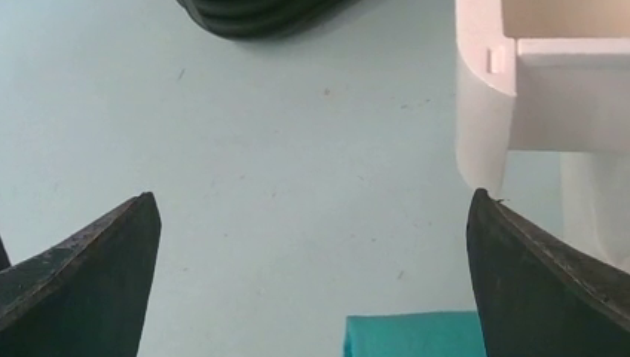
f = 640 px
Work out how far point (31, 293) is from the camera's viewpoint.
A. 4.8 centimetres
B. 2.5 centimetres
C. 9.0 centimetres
C.
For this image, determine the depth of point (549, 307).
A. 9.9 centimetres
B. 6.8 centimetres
A.
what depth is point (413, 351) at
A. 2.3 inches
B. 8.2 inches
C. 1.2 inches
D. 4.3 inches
B.
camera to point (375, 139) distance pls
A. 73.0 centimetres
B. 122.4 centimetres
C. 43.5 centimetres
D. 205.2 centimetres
C.
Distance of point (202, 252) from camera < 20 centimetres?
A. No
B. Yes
A.
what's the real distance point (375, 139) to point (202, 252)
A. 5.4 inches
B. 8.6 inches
A.
